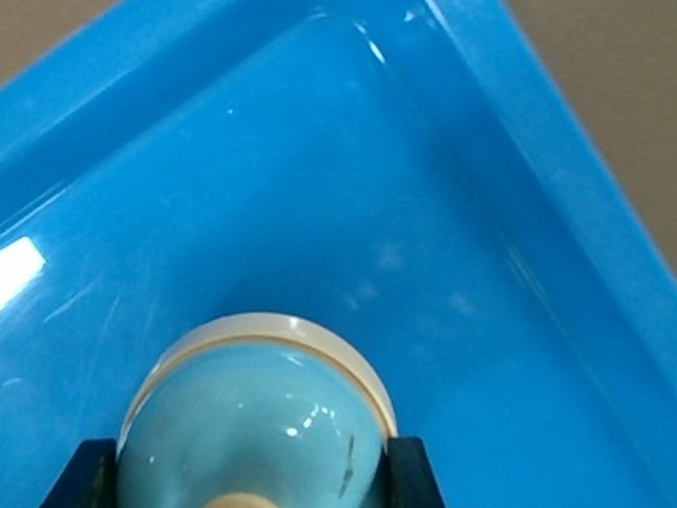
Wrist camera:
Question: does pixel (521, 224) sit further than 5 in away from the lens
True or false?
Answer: true

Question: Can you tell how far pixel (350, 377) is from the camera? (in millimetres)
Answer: about 157 mm

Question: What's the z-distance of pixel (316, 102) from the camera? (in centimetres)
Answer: about 18.8 cm

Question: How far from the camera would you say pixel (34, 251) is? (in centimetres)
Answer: about 18.9 cm

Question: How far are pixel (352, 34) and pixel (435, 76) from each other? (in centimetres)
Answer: about 2.4 cm

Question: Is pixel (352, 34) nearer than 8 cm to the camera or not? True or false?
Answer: false

